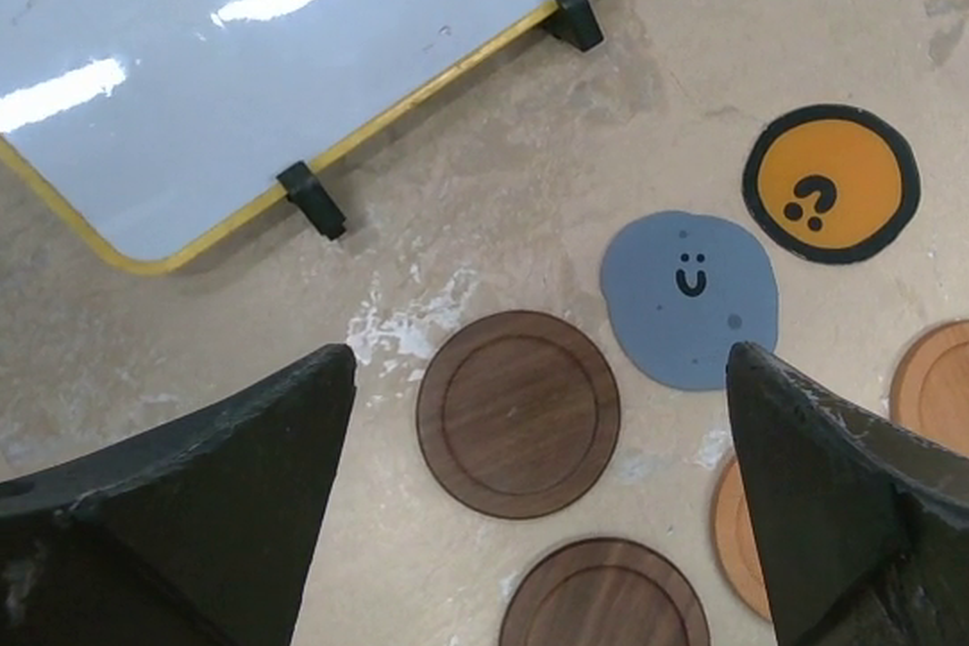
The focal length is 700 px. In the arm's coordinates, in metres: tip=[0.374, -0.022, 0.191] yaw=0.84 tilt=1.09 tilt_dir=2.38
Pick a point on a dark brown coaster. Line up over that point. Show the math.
Dark brown coaster: pixel (519, 399)
Where the gripper would land: (535, 396)
Error right in the image ≈ -0.006 m
Error up in the image ≈ -0.002 m
Image right, in the arm's axes = (cos(yaw), sin(yaw)) = (cos(0.84), sin(0.84)) = (0.667, 0.745)
Image up, in the arm's axes = (-sin(yaw), cos(yaw)) = (-0.745, 0.667)
Move = error right × image right + error up × image up = -0.006 × (0.667, 0.745) + (-0.002) × (-0.745, 0.667) = (-0.003, -0.006) m
Target = tip + move = (0.374, -0.022) + (-0.003, -0.006) = (0.371, -0.028) m
Length of the move = √((-0.003)² + (-0.006)²) = 0.007 m
Lined up before moving (within 0.02 m)? 0.007 < 0.02, so yes
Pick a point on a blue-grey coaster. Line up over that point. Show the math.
Blue-grey coaster: pixel (689, 290)
Where the gripper would land: (535, 396)
Error right in the image ≈ 0.073 m
Error up in the image ≈ 0.049 m
Image right, in the arm's axes = (cos(yaw), sin(yaw)) = (cos(0.84), sin(0.84)) = (0.667, 0.745)
Image up, in the arm's axes = (-sin(yaw), cos(yaw)) = (-0.745, 0.667)
Move = error right × image right + error up × image up = 0.073 × (0.667, 0.745) + 0.049 × (-0.745, 0.667) = (0.012, 0.087) m
Target = tip + move = (0.374, -0.022) + (0.012, 0.087) = (0.386, 0.065) m
Length of the move = √(0.012² + 0.087²) = 0.088 m
Lined up before moving (within 0.02 m)? 0.088 ≥ 0.02, so no
